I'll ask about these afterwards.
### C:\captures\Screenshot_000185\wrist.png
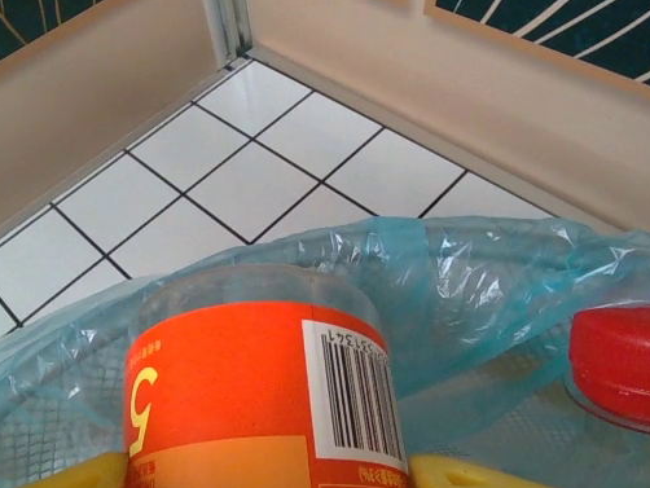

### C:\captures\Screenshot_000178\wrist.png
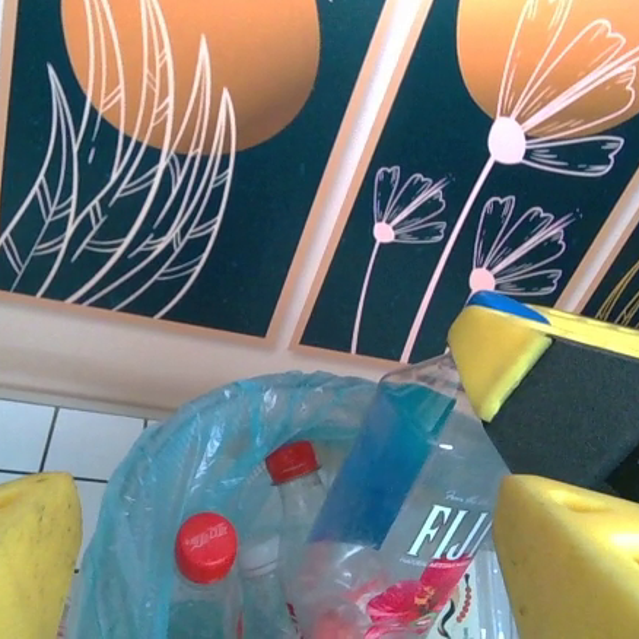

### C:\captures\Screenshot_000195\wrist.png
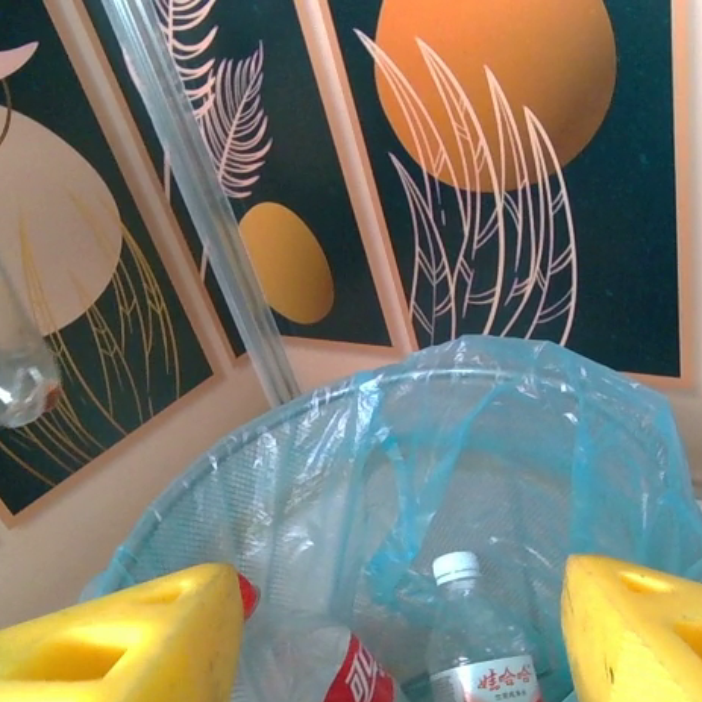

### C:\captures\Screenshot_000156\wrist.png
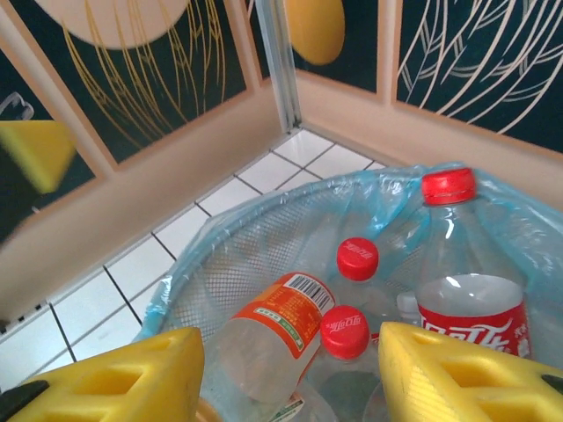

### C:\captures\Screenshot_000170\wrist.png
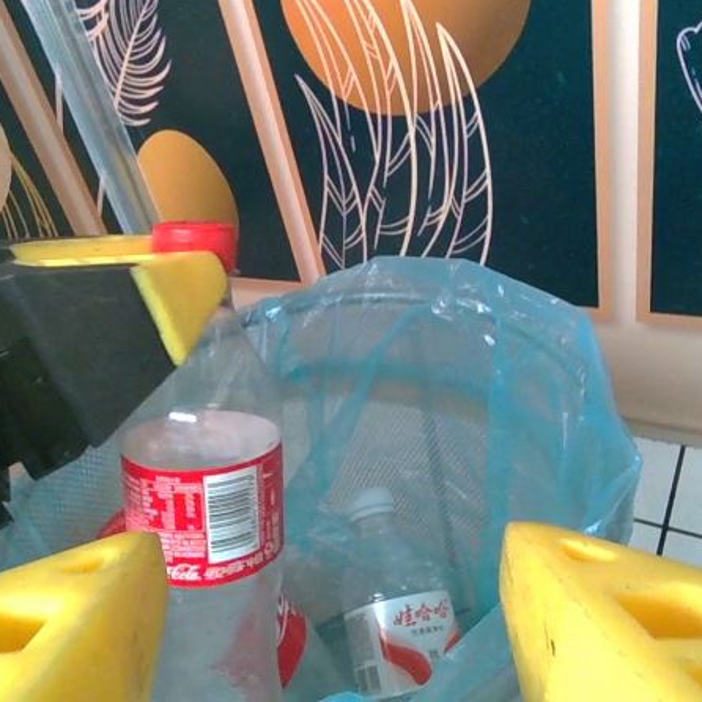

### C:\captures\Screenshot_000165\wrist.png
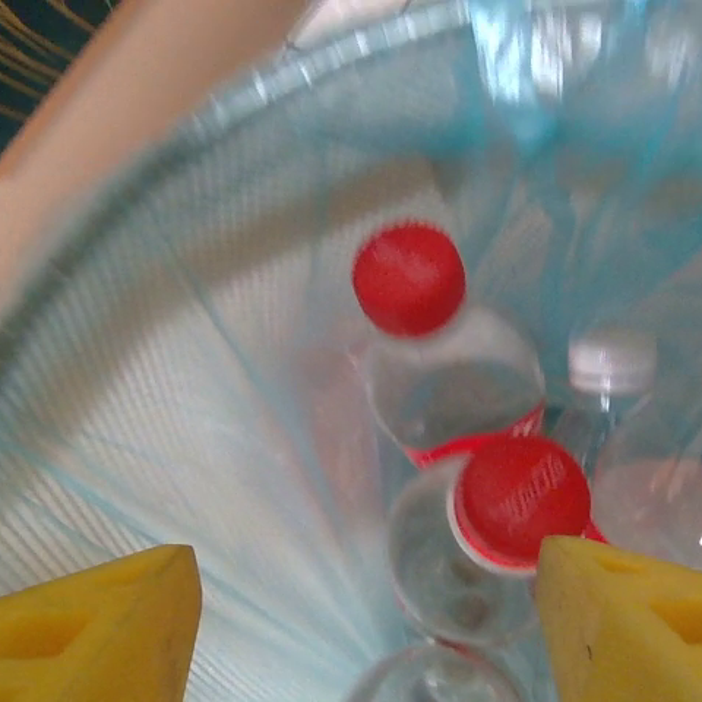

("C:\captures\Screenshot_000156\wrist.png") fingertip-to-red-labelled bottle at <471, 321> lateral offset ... 10.6 centimeters to the right.
